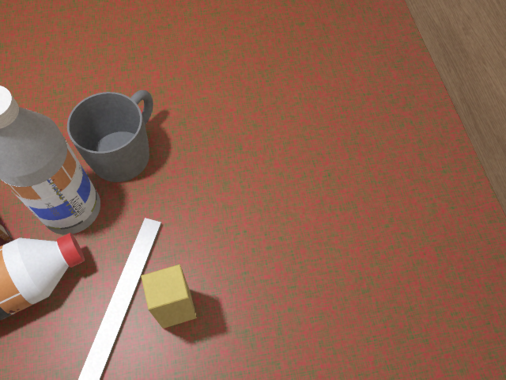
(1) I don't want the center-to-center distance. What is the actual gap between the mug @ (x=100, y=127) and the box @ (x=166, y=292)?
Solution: 5.2 in
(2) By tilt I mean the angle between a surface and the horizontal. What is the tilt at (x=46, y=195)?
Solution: 90°
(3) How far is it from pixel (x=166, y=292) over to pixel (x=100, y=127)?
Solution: 9.0 in
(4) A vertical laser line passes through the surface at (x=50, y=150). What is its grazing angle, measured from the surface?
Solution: 26°
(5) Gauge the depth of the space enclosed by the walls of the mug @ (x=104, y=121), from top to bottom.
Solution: 2.5 in
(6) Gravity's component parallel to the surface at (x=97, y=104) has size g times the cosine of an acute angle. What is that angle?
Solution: 1°
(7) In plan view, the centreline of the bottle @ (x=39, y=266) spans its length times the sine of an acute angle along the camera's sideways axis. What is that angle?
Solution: 59°
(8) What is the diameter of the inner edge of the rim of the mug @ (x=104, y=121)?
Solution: 2.7 in
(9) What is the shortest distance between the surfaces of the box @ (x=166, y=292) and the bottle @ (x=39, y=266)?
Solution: 2.8 in
